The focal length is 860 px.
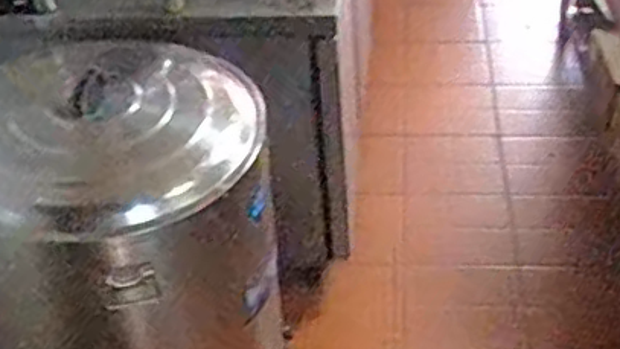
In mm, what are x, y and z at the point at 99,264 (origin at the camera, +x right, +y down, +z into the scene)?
(-325, 141, 1358)

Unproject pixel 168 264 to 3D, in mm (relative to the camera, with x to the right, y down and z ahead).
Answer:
(-225, 144, 1388)

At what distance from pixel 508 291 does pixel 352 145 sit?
60.1cm

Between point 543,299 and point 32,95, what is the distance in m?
1.247

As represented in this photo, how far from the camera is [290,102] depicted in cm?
185.6

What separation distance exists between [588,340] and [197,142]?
3.634 feet

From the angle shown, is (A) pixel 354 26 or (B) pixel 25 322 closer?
(B) pixel 25 322

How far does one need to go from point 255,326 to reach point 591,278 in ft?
2.752

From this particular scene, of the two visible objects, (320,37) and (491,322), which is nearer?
(320,37)

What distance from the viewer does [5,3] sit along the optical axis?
1.727 m

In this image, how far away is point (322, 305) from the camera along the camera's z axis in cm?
195.3

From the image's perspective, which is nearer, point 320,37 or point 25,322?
point 25,322

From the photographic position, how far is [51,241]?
132.4cm

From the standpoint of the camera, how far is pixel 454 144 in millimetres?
2594

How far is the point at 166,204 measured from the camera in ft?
4.524

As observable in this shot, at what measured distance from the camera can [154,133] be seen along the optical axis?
1422 mm

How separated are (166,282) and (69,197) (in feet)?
0.661

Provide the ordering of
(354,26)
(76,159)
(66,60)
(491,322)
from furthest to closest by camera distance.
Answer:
(354,26)
(491,322)
(66,60)
(76,159)

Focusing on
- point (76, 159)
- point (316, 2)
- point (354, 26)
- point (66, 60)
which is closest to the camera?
point (76, 159)

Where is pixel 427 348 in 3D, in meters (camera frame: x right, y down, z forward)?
(0.285, 0.423, 2.055)

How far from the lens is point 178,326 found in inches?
58.50

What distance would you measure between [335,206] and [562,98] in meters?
1.147

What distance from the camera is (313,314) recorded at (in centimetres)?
193.0
